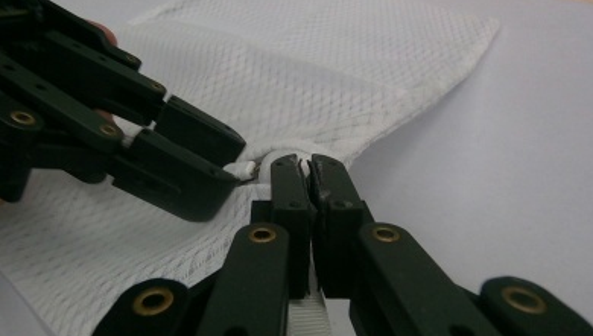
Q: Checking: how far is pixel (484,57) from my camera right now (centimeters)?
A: About 26.1 centimeters
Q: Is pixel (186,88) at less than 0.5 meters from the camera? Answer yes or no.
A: Yes
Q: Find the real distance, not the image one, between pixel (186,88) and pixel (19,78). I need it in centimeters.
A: About 15.0 centimeters
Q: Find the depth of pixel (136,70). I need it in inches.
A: About 6.1 inches
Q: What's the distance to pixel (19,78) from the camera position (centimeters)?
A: About 9.9 centimeters
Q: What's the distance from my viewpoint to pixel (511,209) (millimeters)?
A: About 170 millimeters
